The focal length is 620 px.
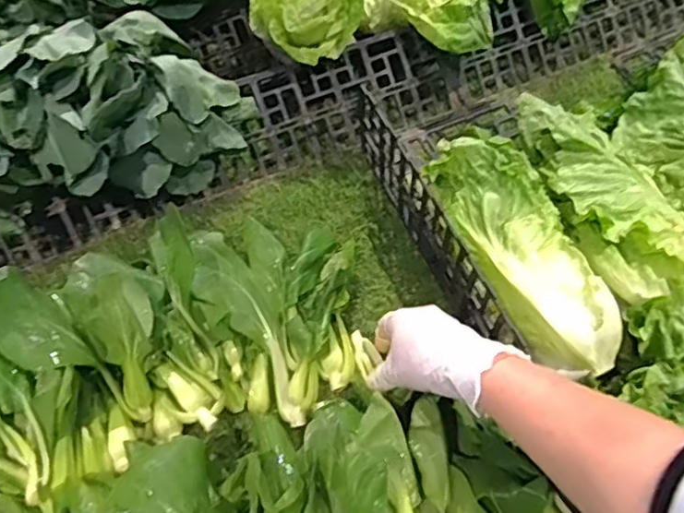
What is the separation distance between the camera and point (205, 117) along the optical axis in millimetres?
627

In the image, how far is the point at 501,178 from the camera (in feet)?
1.792

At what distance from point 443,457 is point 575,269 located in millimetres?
188

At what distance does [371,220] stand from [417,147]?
0.108m

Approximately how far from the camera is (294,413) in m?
0.541

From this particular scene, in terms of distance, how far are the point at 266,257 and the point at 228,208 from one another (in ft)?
0.286

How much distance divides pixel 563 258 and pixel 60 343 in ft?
1.361

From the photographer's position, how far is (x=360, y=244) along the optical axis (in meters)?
0.640

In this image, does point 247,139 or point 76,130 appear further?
point 247,139

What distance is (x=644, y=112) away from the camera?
2.076 feet

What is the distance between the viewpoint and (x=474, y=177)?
22.17 inches

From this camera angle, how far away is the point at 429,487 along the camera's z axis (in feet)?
1.535

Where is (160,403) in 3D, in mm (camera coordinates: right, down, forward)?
(-155, 125, 530)

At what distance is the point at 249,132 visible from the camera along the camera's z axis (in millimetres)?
681

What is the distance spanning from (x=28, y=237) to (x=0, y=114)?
16.1 cm

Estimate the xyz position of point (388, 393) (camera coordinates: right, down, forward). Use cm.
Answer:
(3.8, 11.4, 51.9)

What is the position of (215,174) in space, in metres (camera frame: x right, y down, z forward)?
(-0.136, -0.088, 0.671)

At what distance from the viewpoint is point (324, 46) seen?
0.670 metres

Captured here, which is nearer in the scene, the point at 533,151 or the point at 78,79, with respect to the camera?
the point at 78,79

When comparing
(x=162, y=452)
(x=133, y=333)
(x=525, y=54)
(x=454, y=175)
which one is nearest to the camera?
(x=162, y=452)

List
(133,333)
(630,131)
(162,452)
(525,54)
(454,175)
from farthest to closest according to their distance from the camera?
(525,54) → (630,131) → (454,175) → (133,333) → (162,452)

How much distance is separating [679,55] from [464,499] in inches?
19.48
